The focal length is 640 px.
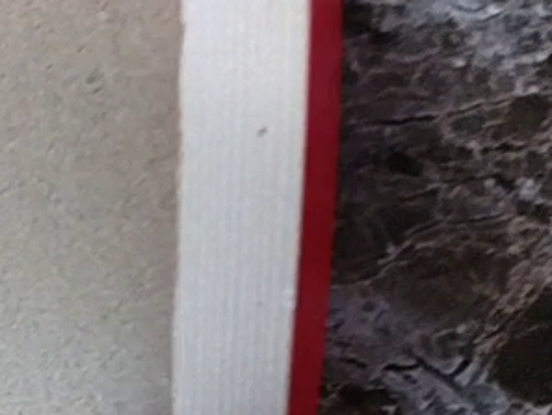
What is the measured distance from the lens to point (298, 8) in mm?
82

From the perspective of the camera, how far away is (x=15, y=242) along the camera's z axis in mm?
104

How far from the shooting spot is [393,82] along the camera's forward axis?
8.7 cm

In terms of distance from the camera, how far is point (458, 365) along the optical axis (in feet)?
0.29

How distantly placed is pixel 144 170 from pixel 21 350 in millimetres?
42

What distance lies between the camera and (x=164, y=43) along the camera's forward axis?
0.09 m

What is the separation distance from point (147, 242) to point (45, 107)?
2.9 centimetres

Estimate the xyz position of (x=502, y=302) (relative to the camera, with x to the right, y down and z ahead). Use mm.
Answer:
(32, 13, 86)

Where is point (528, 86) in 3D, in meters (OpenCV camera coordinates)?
(0.035, -0.016, 0.081)

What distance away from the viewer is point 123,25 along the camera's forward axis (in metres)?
0.09

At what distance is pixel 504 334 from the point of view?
8.6cm

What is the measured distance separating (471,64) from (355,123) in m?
0.02

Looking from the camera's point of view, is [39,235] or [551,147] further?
[39,235]

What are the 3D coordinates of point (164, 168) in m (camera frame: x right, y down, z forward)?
(-0.017, -0.006, 0.095)

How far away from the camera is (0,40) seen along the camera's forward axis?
101 millimetres

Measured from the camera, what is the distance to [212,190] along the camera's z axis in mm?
88

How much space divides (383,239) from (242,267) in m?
0.02

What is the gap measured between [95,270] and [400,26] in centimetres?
6.0
